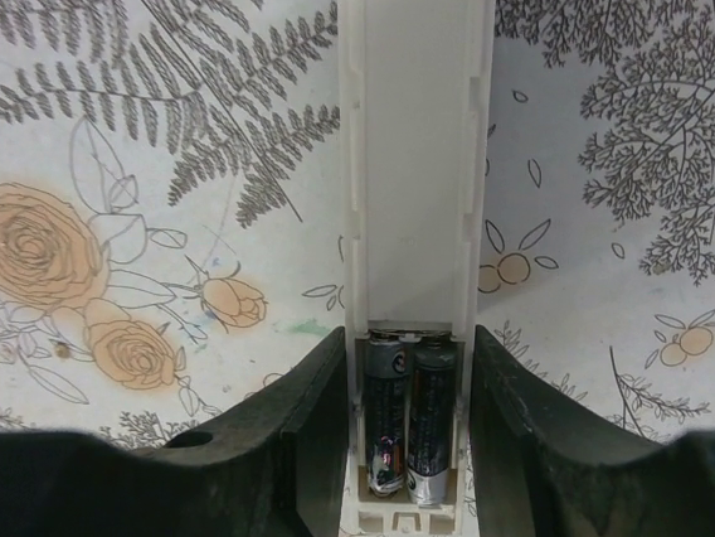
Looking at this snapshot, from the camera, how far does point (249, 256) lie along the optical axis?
6.11 inches

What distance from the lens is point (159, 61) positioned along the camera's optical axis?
0.437 ft

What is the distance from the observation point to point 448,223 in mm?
118

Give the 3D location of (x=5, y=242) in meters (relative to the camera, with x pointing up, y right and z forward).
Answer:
(0.007, -0.098, 0.162)

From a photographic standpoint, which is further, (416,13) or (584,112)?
(584,112)

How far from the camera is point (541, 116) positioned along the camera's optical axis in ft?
0.42

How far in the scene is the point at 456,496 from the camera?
0.445 feet

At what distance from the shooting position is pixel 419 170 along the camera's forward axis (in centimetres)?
11.4

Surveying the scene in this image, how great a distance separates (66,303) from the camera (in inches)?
6.66

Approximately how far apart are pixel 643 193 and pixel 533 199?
2.9 centimetres

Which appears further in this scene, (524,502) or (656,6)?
(656,6)

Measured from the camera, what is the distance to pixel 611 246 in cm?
14.1

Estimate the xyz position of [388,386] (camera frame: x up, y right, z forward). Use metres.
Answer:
(-0.027, 0.007, 0.127)

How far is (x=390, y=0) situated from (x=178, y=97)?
6.1cm

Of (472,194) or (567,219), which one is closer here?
(472,194)

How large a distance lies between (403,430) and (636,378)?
8.0 centimetres

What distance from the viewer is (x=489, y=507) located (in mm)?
112

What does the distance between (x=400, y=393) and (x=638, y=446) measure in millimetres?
68

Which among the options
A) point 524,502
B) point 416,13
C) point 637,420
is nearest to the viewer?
point 524,502

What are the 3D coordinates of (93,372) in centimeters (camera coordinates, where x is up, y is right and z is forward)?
(-3.3, -8.3, 18.1)

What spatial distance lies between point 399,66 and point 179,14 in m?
0.06

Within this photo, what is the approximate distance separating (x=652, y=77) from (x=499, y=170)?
41mm

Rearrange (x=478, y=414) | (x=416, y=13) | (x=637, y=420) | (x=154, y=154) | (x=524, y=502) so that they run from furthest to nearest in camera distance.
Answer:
(x=637, y=420), (x=154, y=154), (x=478, y=414), (x=416, y=13), (x=524, y=502)
